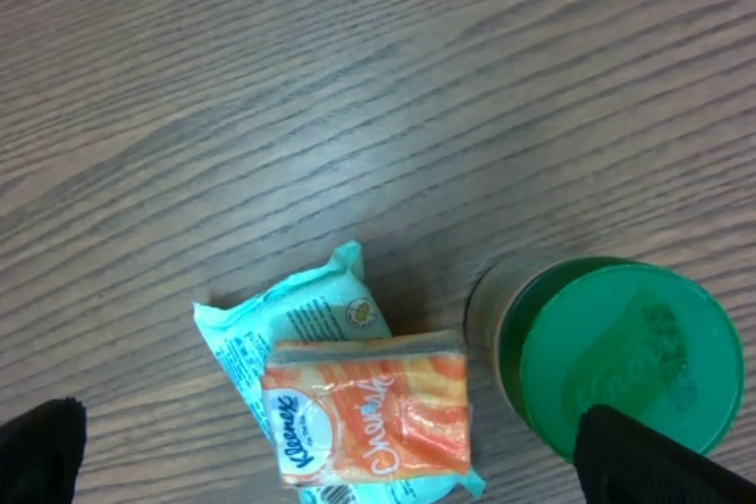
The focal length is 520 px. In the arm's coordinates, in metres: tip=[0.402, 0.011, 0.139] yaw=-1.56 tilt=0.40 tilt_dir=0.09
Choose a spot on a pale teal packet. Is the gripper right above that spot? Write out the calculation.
Pale teal packet: pixel (317, 306)
Going straight down, the gripper lands at: (344, 319)
Gap right in the picture ≈ -0.011 m
Gap up in the picture ≈ 0.005 m
Picture right, in the arm's axes = (cos(yaw), sin(yaw)) = (cos(-1.56), sin(-1.56)) = (0.011, -1.000)
Picture up, in the arm's axes = (-sin(yaw), cos(yaw)) = (1.000, 0.011)
Move = gap right × picture right + gap up × picture up = -0.011 × (0.011, -1.000) + 0.005 × (1.000, 0.011) = (0.005, 0.011) m
New position = tip + move = (0.402, 0.011) + (0.005, 0.011) = (0.407, 0.022) m
Length of the move = √(0.005² + 0.011²) = 0.012 m
Lined up (within 0.02 m)? 0.012 < 0.02, so yes
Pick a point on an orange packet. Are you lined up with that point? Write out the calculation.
Orange packet: pixel (363, 398)
Going straight down, the gripper lands at: (344, 319)
Gap right in the picture ≈ 0.008 m
Gap up in the picture ≈ -0.025 m
Picture right, in the arm's axes = (cos(yaw), sin(yaw)) = (cos(-1.56), sin(-1.56)) = (0.011, -1.000)
Picture up, in the arm's axes = (-sin(yaw), cos(yaw)) = (1.000, 0.011)
Move = gap right × picture right + gap up × picture up = 0.008 × (0.011, -1.000) + (-0.025) × (1.000, 0.011) = (-0.025, -0.008) m
New position = tip + move = (0.402, 0.011) + (-0.025, -0.008) = (0.377, 0.003) m
Length of the move = √((-0.025)² + (-0.008)²) = 0.026 m
Lined up (within 0.02 m)? 0.026 ≥ 0.02, so no
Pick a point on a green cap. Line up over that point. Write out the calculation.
Green cap: pixel (631, 344)
Going straight down, the gripper lands at: (344, 319)
Gap right in the picture ≈ 0.087 m
Gap up in the picture ≈ 0.002 m
Picture right, in the arm's axes = (cos(yaw), sin(yaw)) = (cos(-1.56), sin(-1.56)) = (0.011, -1.000)
Picture up, in the arm's axes = (-sin(yaw), cos(yaw)) = (1.000, 0.011)
Move = gap right × picture right + gap up × picture up = 0.087 × (0.011, -1.000) + 0.002 × (1.000, 0.011) = (0.003, -0.087) m
New position = tip + move = (0.402, 0.011) + (0.003, -0.087) = (0.405, -0.076) m
Length of the move = √(0.003² + (-0.087)²) = 0.087 m
Lined up to begin with (within 0.02 m)? 0.087 ≥ 0.02, so no
